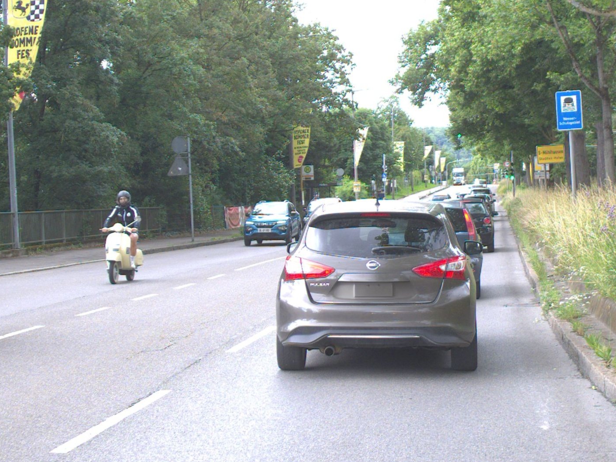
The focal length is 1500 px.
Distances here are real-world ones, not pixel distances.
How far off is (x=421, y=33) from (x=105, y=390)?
172ft

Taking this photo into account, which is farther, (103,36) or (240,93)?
(240,93)

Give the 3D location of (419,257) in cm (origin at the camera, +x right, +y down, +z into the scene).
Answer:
(93, 22, 1256)

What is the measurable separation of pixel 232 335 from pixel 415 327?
15.2ft

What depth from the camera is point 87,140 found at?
2009 inches

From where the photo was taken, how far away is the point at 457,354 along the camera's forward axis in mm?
13070

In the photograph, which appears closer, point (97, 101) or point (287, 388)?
point (287, 388)

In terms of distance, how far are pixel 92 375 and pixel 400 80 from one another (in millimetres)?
50616

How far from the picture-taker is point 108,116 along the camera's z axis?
46.5 meters

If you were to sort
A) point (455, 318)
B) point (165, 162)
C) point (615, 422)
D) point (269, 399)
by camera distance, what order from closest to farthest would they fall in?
point (615, 422) → point (269, 399) → point (455, 318) → point (165, 162)

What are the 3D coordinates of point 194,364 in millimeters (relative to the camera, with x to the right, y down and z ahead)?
(-1052, 1223, 13821)

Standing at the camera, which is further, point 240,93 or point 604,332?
point 240,93

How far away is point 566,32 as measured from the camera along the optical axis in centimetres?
3865

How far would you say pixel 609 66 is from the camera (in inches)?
1663

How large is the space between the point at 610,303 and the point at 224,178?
2200 inches

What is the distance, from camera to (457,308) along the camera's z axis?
12.4 m

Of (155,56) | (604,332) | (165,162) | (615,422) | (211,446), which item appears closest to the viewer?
(211,446)

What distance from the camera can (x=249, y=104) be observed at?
2451 inches

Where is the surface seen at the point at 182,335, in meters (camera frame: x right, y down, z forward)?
(-1.39, 1.15, 16.56)

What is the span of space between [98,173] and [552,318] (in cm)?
2959

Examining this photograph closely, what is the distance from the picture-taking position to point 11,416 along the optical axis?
1059 centimetres

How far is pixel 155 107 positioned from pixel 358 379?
41072 mm

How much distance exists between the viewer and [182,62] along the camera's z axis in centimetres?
5183
